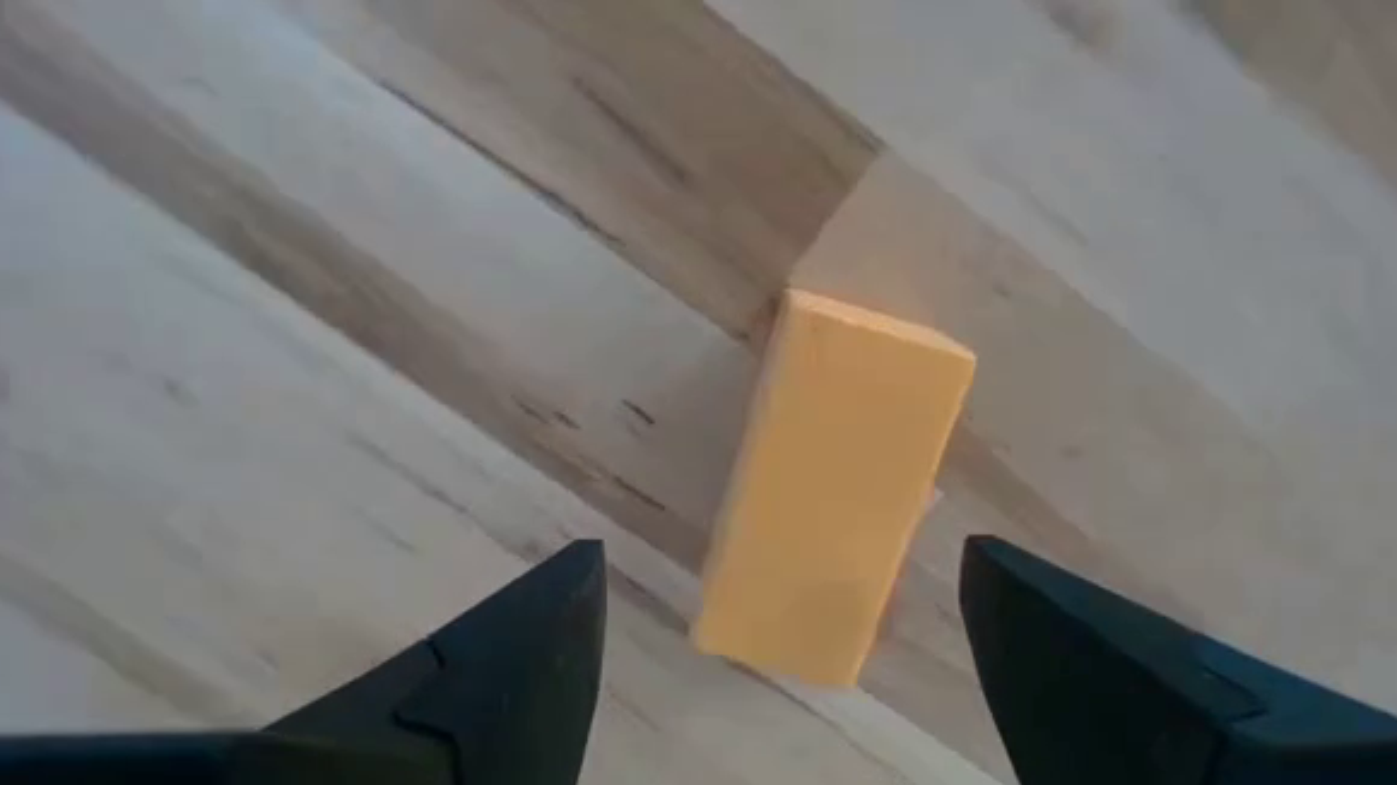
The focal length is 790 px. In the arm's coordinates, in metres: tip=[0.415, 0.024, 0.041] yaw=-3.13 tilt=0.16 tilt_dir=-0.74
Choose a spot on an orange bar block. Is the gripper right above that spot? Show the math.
Orange bar block: at (836, 490)
Where the gripper would land: (797, 521)
Gap right in the picture ~ 0.006 m
Gap up in the picture ~ 0.006 m
Picture right, in the arm's axes = (cos(yaw), sin(yaw)) = (cos(-3.13), sin(-3.13)) = (-1.000, -0.012)
Picture up, in the arm's axes = (-sin(yaw), cos(yaw)) = (0.012, -1.000)
Move = gap right * picture right + gap up * picture up = 0.006 * (-1.000, -0.012) + 0.006 * (0.012, -1.000) = (-0.006, -0.006) m
New position = tip + move = (0.415, 0.024) + (-0.006, -0.006) = (0.409, 0.018) m
Distance to move = sqrt((-0.006)**2 + (-0.006)**2) = 0.008 m
Lined up (within 0.02 m)? 0.008 < 0.02, so yes
